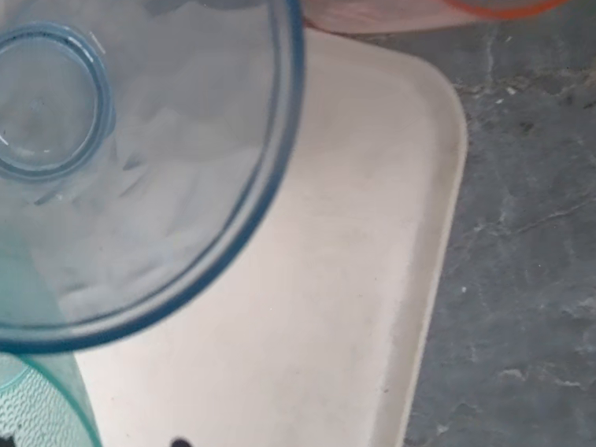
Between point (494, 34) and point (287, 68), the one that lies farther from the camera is point (494, 34).
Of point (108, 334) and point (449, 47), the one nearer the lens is point (108, 334).
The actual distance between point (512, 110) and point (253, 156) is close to 23.2cm.
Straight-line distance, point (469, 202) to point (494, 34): 7.3cm.
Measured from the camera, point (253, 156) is 9.1cm away.
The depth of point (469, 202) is 29.4cm.
